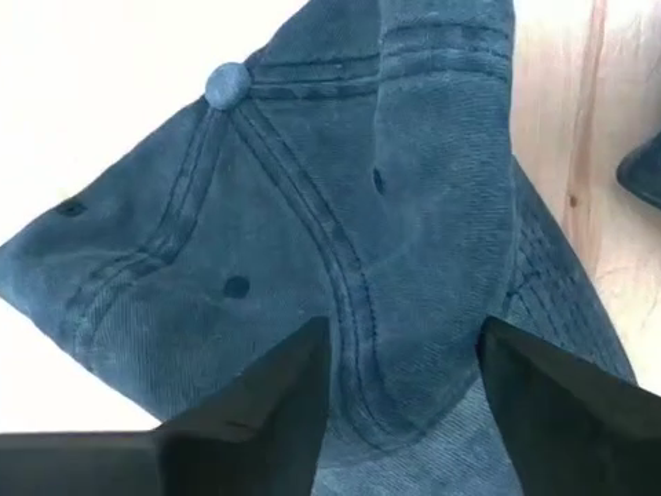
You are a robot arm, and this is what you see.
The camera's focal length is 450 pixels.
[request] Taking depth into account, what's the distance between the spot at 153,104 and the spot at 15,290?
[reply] Just about 0.080 meters.
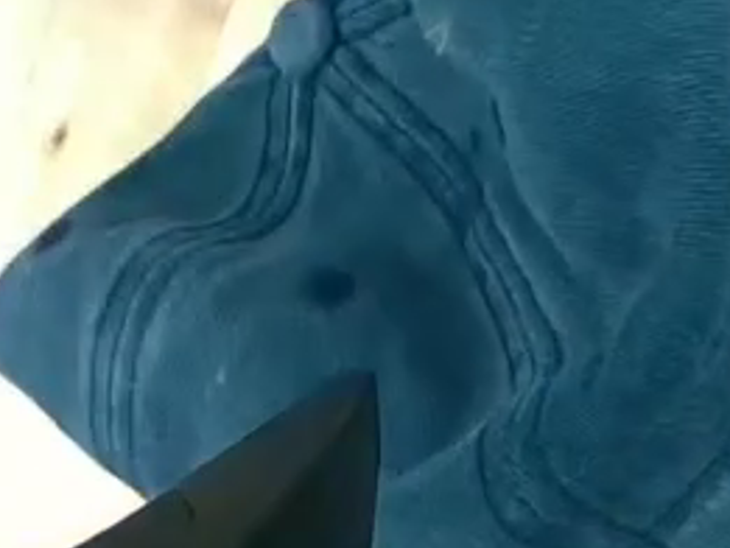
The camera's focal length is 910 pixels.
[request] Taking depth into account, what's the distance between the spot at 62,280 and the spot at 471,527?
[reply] Just about 0.097 meters.
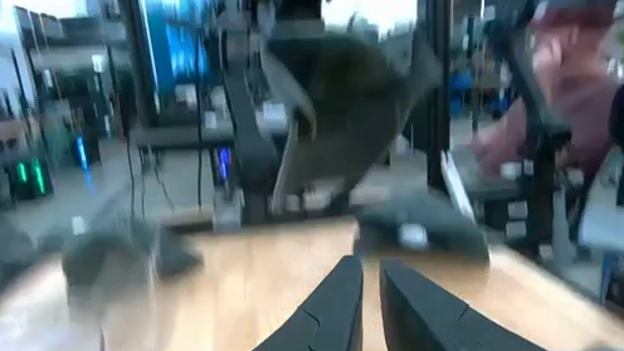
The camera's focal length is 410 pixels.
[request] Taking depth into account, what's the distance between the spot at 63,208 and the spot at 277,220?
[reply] Just about 4.210 meters.
